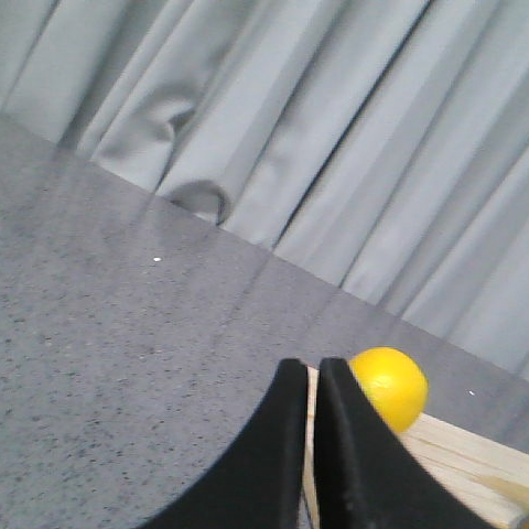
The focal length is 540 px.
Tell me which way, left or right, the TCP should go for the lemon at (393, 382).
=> right
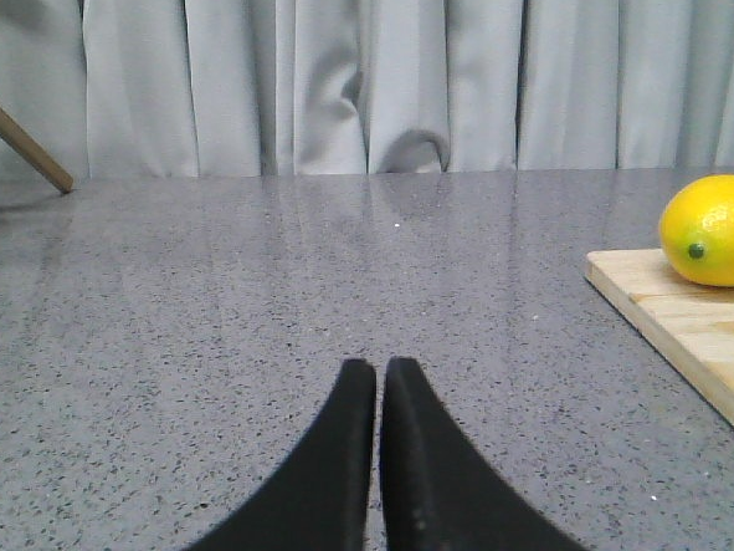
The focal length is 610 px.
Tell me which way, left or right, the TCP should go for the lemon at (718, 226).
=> right
